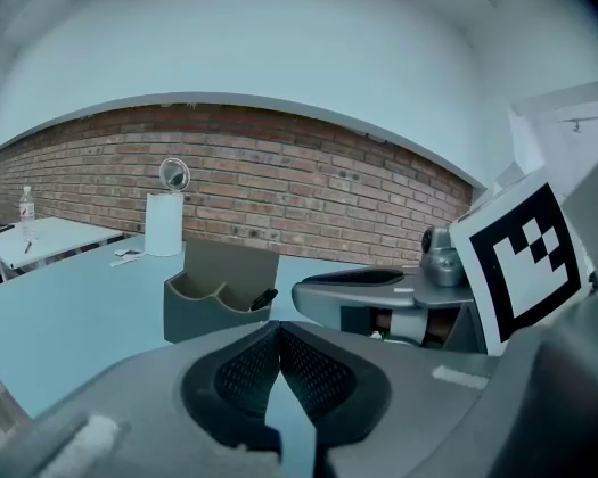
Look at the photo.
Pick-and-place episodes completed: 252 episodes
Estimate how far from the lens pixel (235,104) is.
59.3 cm from the camera.
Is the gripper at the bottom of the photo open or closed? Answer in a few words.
Slightly open at the base
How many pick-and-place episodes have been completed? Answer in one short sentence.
252 episodes have been completed.
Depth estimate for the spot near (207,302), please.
It's 19.8 cm away.
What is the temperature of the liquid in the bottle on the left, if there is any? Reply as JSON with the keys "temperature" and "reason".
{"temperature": null, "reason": "A photo can't show temperature, so I can't tell."}
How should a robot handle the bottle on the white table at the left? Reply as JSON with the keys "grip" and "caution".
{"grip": "Hold it gently around the middle and keep it upright", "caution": "Avoid squeezing hard or knocking it over"}
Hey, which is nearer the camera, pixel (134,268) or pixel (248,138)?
Pixel (134,268) is closest.
